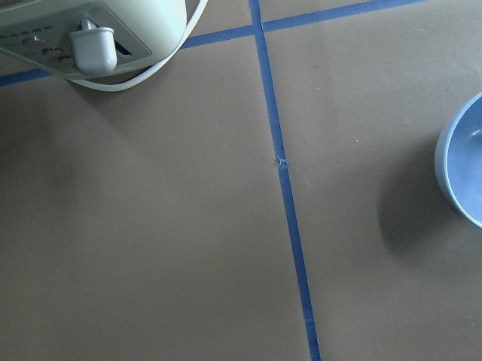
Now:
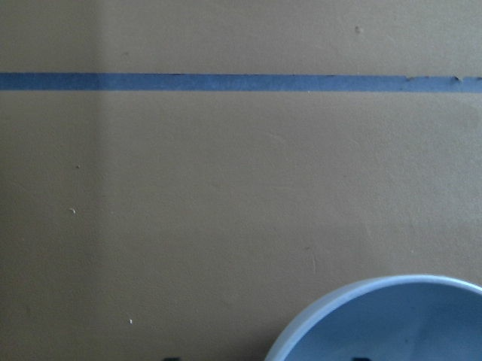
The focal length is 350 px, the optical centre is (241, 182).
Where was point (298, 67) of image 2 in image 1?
out of view
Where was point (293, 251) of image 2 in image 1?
[438, 92]
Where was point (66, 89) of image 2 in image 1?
[301, 24]
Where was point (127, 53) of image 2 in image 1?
out of view
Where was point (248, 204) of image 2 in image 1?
[410, 71]
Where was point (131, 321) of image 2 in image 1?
[357, 140]
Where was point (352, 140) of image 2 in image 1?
[466, 23]
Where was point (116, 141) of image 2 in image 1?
[333, 48]
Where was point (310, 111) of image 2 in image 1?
[439, 11]
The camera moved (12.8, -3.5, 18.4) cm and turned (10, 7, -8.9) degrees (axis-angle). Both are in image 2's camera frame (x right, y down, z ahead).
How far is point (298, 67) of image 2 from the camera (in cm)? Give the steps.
Same point in image 1: out of view, so can't triangulate
Depth by eye ≈ 20.2 cm
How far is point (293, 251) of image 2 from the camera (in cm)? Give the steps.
Same point in image 1: (438, 92)
Lens distortion: small
Without the rotation = (438, 92) rotated by (-10, -7, 8.9) degrees = (388, 184)
Disparity in x = 388 − 293 = 95 px
Pixels from centre = 388 − 241 = 147 px
Depth = (focal length × move right − pixels from centre × move ahead) ÷ disparity = (350 × 12.8 − 147 × 18.4) ÷ 95 = (4480 − 2704.8) ÷ 95 = 1775.2 ÷ 95 = 18.7 cm
